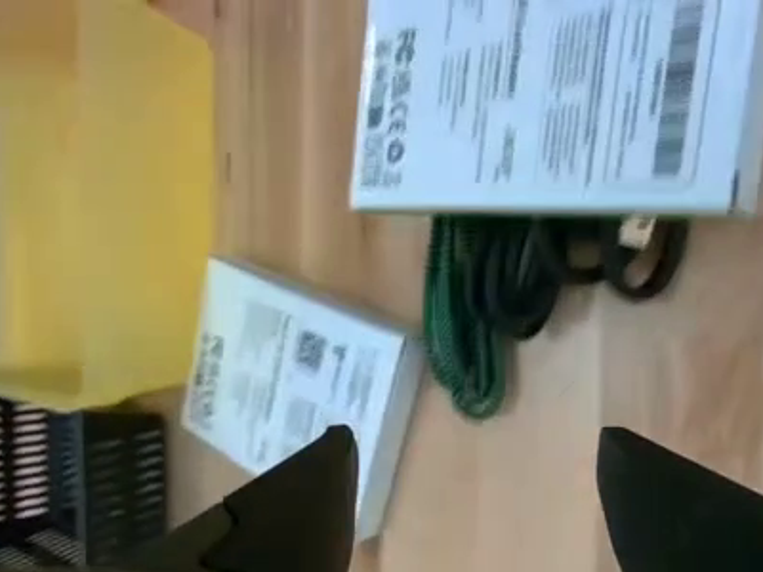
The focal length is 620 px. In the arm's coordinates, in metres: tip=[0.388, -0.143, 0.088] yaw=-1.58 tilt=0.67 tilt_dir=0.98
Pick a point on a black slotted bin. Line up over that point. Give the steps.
Black slotted bin: at (29, 456)
Spot straight below the gripper: (632, 411)
Error right in the picture ≈ -0.374 m
Error up in the picture ≈ -0.049 m
Picture right, in the arm's axes = (cos(yaw), sin(yaw)) = (cos(-1.58), sin(-1.58)) = (-0.009, -1.000)
Picture up, in the arm's axes = (-sin(yaw), cos(yaw)) = (1.000, -0.009)
Move = error right · picture right + error up · picture up = -0.374 · (-0.009, -1.000) + (-0.049) · (1.000, -0.009) = (-0.046, 0.374) m
Goal = tip + move = (0.388, -0.143) + (-0.046, 0.374) = (0.342, 0.231) m
Distance to move = √((-0.046)² + 0.374²) = 0.377 m
Lined up to begin with (within 0.02 m)? 0.377 ≥ 0.02, so no
